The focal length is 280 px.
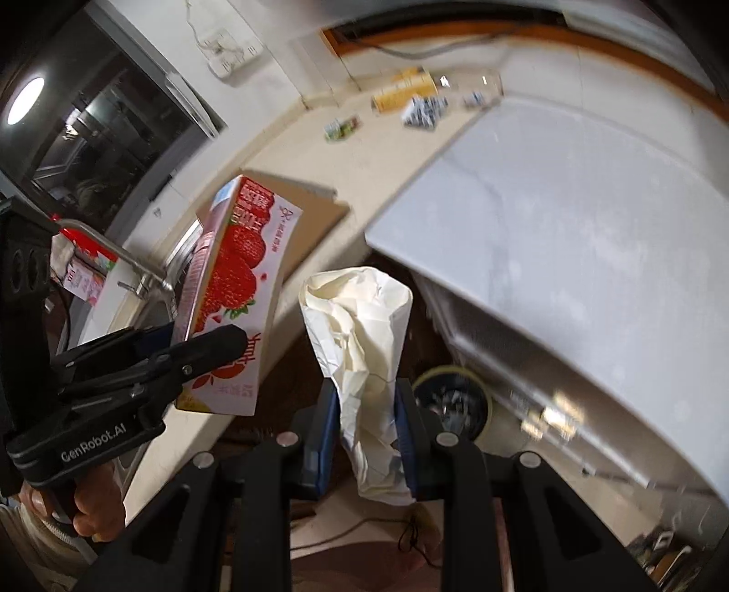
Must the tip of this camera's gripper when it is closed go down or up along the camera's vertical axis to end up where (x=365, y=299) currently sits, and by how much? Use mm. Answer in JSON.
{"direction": "up", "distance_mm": 41}

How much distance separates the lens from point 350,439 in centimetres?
10.1

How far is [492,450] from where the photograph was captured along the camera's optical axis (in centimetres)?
75.5

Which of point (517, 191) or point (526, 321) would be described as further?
point (517, 191)

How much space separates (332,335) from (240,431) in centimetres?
32.9

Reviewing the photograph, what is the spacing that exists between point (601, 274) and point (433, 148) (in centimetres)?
26.3

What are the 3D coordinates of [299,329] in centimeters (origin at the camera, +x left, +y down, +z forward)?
(7.7, 1.9, 31.5)

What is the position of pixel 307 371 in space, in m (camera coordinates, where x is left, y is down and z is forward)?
(0.085, 0.086, 0.392)

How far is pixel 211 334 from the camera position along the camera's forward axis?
0.417ft

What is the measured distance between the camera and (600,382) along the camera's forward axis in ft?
0.482

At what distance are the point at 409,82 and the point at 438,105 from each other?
12.5cm

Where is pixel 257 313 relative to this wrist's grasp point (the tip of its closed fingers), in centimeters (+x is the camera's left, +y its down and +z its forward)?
(6.8, -3.5, 3.4)

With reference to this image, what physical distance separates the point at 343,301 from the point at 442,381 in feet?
2.342

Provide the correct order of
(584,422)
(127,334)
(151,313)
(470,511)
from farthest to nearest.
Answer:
(151,313), (584,422), (127,334), (470,511)

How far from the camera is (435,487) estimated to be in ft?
0.208

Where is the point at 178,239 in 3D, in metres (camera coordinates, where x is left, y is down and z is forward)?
(0.494, -0.193, 0.596)

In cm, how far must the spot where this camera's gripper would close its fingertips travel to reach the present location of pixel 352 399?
2.8

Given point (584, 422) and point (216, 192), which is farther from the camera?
point (216, 192)

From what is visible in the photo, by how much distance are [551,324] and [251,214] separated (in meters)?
0.227

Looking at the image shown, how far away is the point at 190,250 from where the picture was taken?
0.543 m

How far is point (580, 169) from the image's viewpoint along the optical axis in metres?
0.217

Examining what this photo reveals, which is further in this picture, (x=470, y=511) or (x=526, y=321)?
(x=526, y=321)

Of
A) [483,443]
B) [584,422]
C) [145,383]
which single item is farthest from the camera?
[483,443]

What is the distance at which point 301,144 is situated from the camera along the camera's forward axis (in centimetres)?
50.5

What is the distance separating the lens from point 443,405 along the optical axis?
2.604 feet

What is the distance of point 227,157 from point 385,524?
123.9 centimetres

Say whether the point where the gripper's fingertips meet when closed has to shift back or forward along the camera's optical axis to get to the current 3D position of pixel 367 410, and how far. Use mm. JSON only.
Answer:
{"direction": "back", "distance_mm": 26}
